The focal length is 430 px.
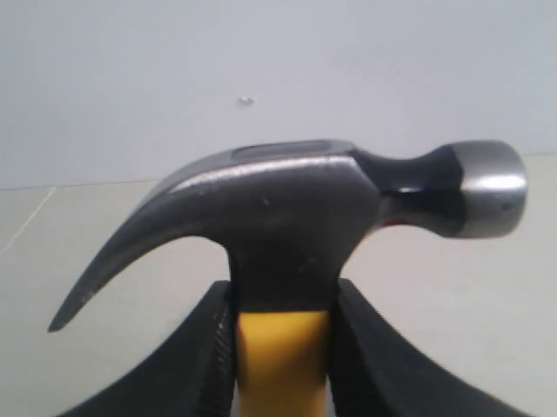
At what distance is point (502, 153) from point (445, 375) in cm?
4.8

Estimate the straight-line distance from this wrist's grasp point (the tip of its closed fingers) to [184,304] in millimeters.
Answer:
440

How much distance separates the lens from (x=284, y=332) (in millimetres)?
103

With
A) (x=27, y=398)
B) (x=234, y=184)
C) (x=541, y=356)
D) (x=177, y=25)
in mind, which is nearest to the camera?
(x=234, y=184)

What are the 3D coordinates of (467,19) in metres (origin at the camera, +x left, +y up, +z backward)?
(-0.164, 0.150, -0.372)

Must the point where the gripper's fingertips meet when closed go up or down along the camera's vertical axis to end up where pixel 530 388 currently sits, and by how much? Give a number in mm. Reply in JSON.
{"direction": "down", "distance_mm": 113}

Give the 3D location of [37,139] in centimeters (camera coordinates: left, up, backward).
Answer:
(40.7, 9.2, -73.7)

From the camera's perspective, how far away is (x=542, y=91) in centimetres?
40.5

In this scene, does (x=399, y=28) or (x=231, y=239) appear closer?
(x=231, y=239)

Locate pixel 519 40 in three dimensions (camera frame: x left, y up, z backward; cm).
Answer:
(-20.9, 13.2, -37.4)

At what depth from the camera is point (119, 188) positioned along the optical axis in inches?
31.14

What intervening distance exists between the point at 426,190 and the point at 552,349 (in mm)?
328

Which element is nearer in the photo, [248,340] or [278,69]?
[248,340]

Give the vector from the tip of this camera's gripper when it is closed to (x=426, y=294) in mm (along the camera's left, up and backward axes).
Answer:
(-140, -61, -287)

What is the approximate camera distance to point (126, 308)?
22.48 inches

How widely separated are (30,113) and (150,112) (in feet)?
0.752

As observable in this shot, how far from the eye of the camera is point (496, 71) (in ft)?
1.320

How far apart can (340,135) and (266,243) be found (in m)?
0.445

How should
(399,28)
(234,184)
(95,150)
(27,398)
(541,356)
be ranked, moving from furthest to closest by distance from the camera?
1. (95,150)
2. (27,398)
3. (399,28)
4. (541,356)
5. (234,184)

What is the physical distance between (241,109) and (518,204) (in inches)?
18.77

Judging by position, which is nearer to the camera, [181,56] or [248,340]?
[248,340]

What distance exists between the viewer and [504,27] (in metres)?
0.369

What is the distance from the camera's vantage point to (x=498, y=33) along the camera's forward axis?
37.5 cm

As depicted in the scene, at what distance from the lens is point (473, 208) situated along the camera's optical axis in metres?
0.087

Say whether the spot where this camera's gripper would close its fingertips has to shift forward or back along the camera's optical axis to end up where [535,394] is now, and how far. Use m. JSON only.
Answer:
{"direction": "forward", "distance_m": 0.199}

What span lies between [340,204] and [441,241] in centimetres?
38.3

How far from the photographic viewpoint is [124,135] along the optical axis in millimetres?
661
